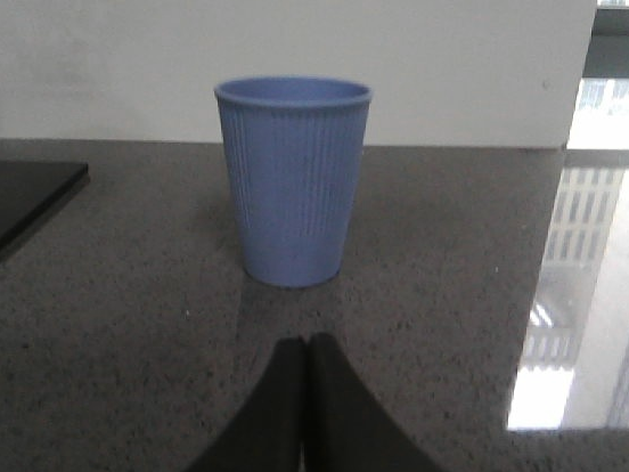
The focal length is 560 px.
Pixel <279, 176> vs pixel <400, 153>: is the first one farther from the camera? True or false?

false

Pixel <382, 133> vs pixel <221, 197>: is the first one farther from the camera? True or false?

true

Pixel <364, 110> vs pixel <131, 7>: is the first one farther from the camera? True or false?

false

Compute the depth of pixel <416, 384> in camera coordinates.

From the look of it, pixel <416, 384> is 23.8 cm from the camera.

how far is pixel <279, 176> from pixel <131, 7> in real life

As the crow flies, pixel <131, 7> to pixel <279, 176> is 35.6 cm.

